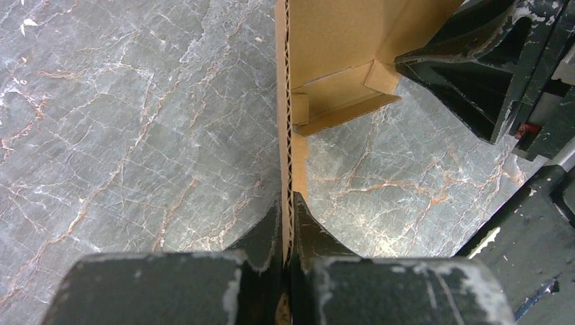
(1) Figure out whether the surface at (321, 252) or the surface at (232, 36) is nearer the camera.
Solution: surface at (321, 252)
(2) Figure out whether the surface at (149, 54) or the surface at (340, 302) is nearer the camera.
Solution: surface at (340, 302)
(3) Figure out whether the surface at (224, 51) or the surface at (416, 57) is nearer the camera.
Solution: surface at (416, 57)
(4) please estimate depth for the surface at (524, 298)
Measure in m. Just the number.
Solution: 0.230
